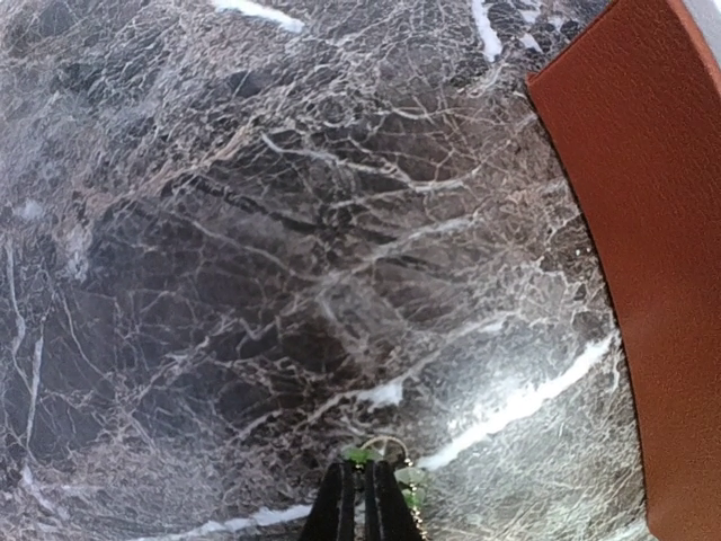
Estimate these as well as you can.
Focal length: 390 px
[request] Camera distance of the spot at pixel (539,30)?
[reply] 9.3 cm.
[request] the depth at the spot at pixel (341,228)?
[reply] 9.4 cm.
[request] Find the real distance, not the image one, between the spot at pixel (427,524) and the spot at pixel (341,228).
[reply] 8.9 cm.
[request] I'd like the distance from the camera to the spot at pixel (427,524).
[reply] 9.7 cm.
[request] What is the depth value of the spot at pixel (572,114)?
[reply] 7.9 cm.
[request] If I'm looking through this camera, how far away is the spot at pixel (646,464)?
[reply] 9.5 cm.
